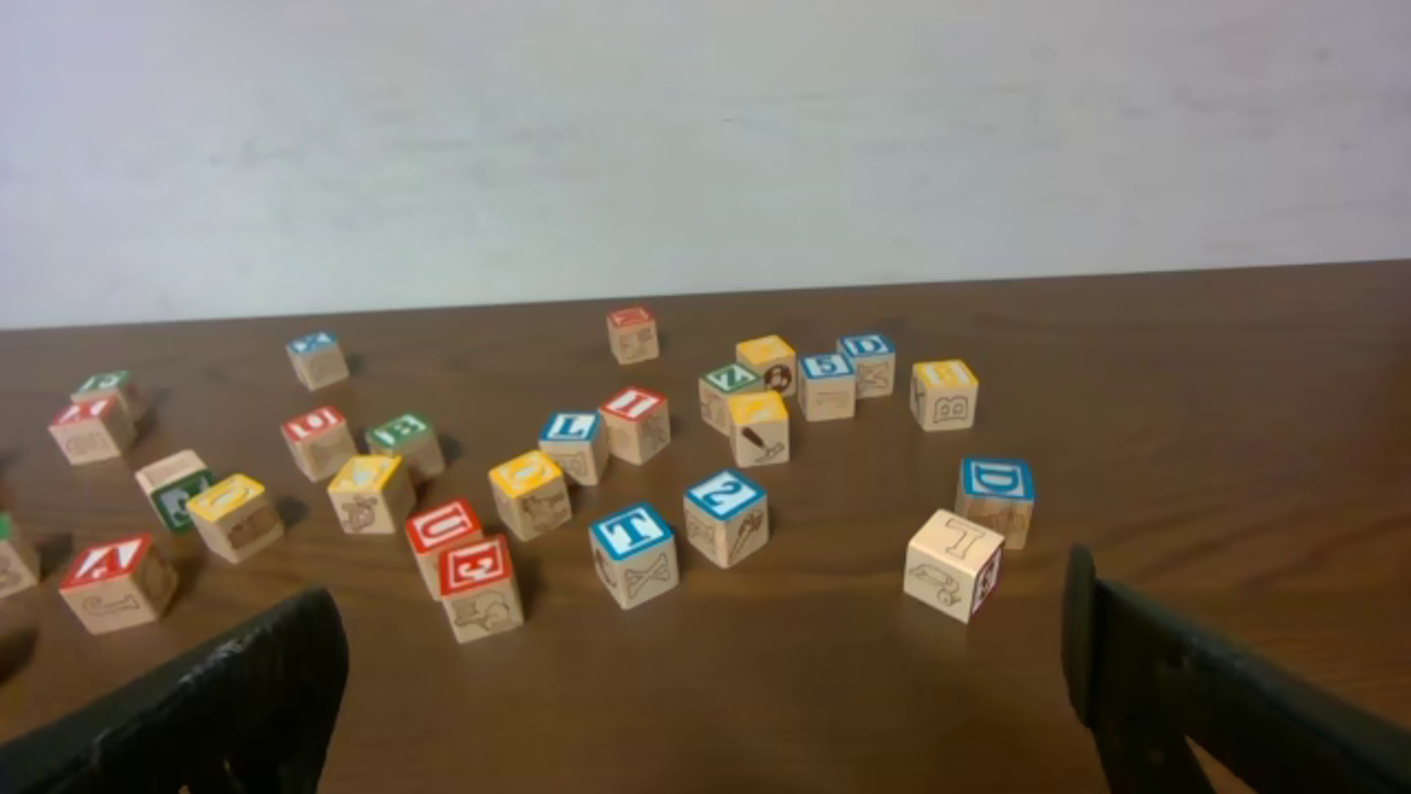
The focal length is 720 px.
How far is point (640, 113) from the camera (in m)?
0.55
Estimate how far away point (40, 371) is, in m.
0.59
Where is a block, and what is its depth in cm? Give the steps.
Position in the image: (953, 550)
Edges: (909, 542), (994, 585)
Apparent size = sqrt((994 - 909)^2 + (585 - 542)^2) = 95 px
Physical size: about 3.9 cm
Distance from the camera = focal length * physical size / apparent size = 720 * 3.9 / 95 = 29.6 cm
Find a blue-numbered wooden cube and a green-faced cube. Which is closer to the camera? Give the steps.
Blue-numbered wooden cube: pixel (997, 477), depth: about 33.6 cm
Green-faced cube: pixel (733, 382), depth: about 42.9 cm
Depths: 33.6 < 42.9
Answer: blue-numbered wooden cube
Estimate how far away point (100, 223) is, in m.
0.62
